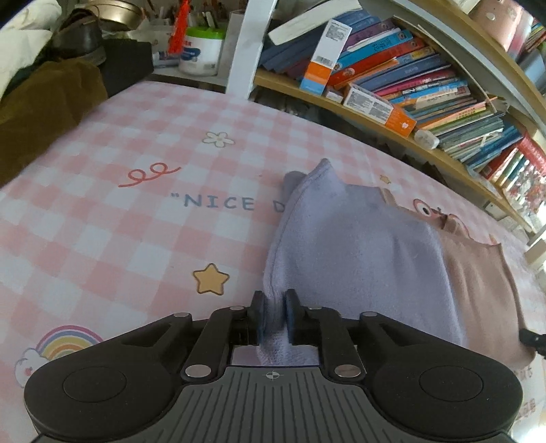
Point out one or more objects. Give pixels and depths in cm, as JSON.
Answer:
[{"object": "green lid", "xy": [206, 33], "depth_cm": 35.1}, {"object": "garment", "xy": [358, 252], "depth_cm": 19.7}, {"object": "desk", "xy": [119, 239], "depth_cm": 16.8}]

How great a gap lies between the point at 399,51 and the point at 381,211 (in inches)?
14.12

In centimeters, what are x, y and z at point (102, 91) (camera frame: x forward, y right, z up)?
(23.7, -22.2, 18.7)

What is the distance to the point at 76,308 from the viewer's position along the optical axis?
0.410 feet

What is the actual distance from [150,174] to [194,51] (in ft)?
1.07

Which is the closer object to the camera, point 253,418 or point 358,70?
point 253,418

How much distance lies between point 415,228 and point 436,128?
361 mm

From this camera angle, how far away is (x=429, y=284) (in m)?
0.19

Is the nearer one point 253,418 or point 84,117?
point 253,418

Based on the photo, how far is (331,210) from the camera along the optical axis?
0.22m

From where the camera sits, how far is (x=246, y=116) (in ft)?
1.13

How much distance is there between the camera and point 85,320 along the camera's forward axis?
123mm

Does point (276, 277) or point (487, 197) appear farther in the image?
point (487, 197)

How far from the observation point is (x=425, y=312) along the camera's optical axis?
0.17m

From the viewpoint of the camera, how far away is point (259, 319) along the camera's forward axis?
0.336 feet

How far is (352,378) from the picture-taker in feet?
0.18

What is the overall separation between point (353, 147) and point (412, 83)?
0.21m

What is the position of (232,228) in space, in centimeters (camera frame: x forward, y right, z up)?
(20.6, -3.4, 0.6)
